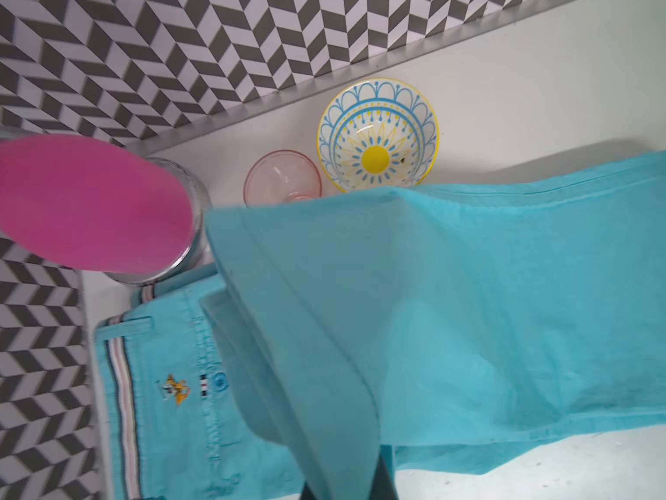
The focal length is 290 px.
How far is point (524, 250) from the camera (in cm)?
29.1
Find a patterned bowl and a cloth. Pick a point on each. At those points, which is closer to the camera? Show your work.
Patterned bowl: at (379, 127), depth ~ 33.7 cm
Cloth: at (538, 345), depth ~ 26.8 cm
Compare the depths: 26.8 < 33.7
Closer: cloth
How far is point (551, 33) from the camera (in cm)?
35.7
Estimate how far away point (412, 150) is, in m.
0.326
